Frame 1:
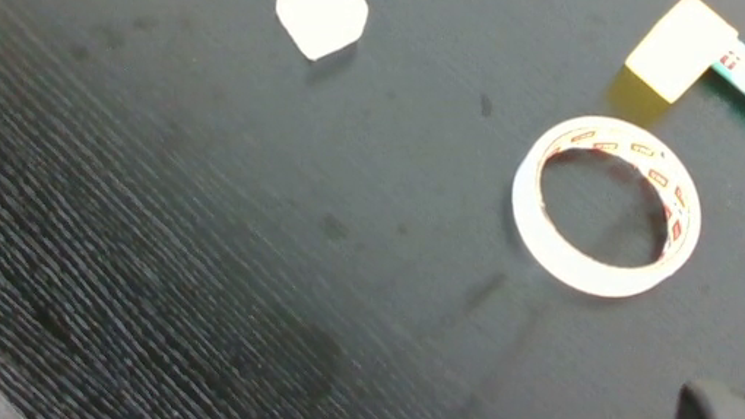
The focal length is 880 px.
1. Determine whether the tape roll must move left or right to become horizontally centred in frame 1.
Left.
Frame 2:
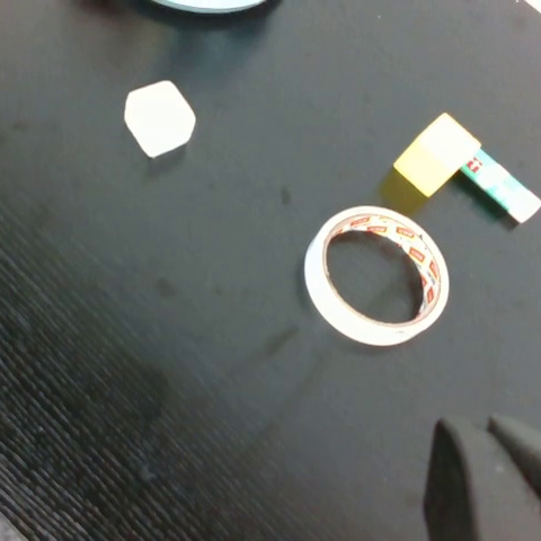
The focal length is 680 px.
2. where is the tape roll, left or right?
Right.
